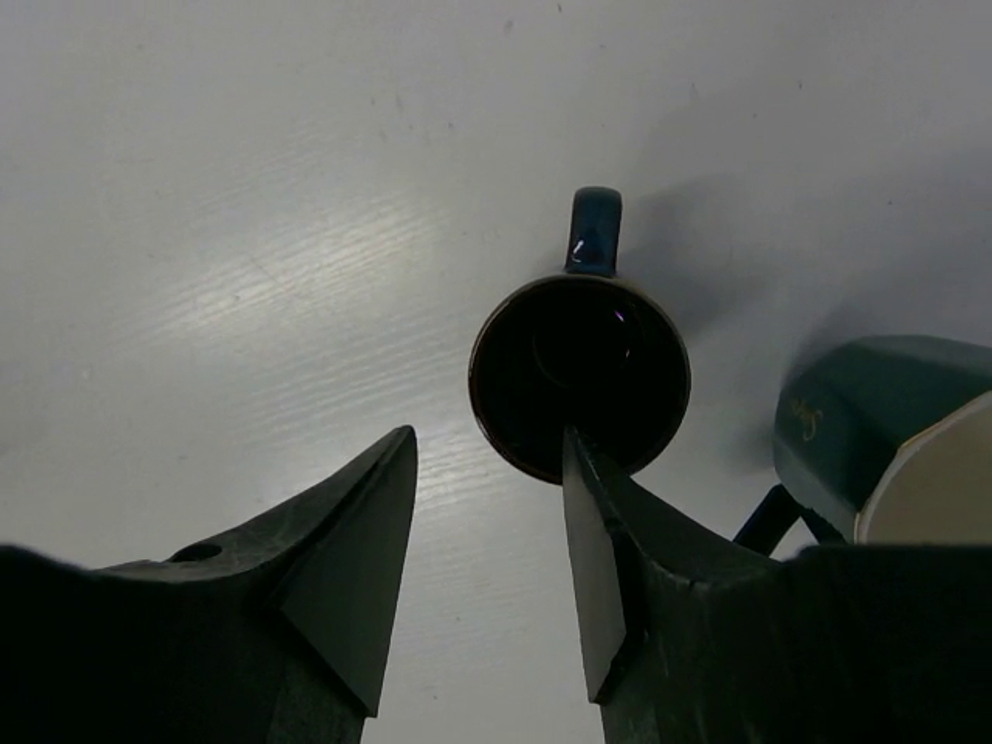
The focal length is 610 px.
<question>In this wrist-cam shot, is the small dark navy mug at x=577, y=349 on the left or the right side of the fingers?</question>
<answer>Right.</answer>
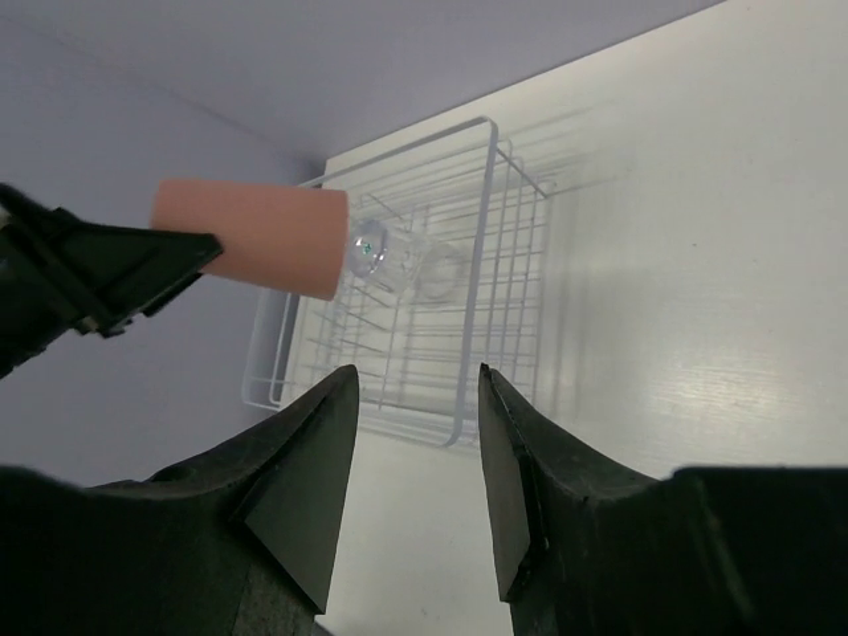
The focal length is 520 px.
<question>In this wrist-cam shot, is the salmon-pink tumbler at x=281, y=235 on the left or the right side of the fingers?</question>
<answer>Left.</answer>
